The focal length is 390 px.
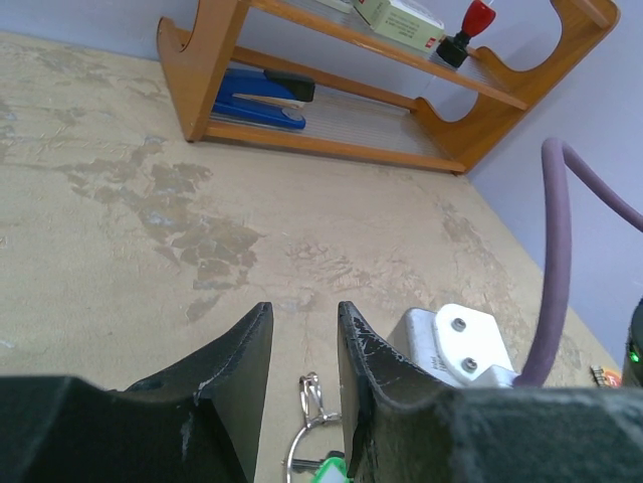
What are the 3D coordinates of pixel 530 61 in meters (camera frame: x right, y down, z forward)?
(0.339, -0.303, 0.641)

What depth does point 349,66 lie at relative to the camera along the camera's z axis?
2.166 feet

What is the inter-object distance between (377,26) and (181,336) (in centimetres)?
37.8

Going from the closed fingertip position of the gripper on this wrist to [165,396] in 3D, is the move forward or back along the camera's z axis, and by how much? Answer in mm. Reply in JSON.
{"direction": "back", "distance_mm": 85}

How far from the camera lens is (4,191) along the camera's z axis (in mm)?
279

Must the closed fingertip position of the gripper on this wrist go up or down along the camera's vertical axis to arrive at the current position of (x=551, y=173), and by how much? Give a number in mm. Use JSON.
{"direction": "up", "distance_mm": 49}

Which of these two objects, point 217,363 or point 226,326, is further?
point 226,326

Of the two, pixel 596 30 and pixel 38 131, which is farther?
pixel 596 30

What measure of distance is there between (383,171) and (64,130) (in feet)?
1.297

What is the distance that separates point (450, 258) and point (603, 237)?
0.272 meters

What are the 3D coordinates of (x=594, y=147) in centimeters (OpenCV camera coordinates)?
(41.1, -15.0, 59.4)

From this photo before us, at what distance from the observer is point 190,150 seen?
0.402 metres

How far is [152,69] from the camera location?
45.2 centimetres

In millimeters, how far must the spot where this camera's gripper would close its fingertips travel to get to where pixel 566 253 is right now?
90

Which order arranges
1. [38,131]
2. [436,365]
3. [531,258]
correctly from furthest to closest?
[531,258] → [38,131] → [436,365]

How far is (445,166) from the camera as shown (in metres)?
0.654

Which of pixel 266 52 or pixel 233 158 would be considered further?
pixel 266 52

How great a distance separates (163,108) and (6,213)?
20.2 cm

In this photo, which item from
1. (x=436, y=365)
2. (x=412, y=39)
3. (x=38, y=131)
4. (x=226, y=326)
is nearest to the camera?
(x=436, y=365)

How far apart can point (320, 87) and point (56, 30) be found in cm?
36.0

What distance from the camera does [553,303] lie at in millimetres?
123

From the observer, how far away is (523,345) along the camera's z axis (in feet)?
1.594

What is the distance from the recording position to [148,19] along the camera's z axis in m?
0.460

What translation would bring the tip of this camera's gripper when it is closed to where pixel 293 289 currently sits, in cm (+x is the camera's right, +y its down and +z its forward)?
(-2.2, 1.6, 21.0)

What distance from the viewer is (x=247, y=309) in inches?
12.66

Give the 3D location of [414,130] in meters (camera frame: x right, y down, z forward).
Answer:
(0.163, -0.212, 0.725)

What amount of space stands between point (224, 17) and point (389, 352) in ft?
1.079
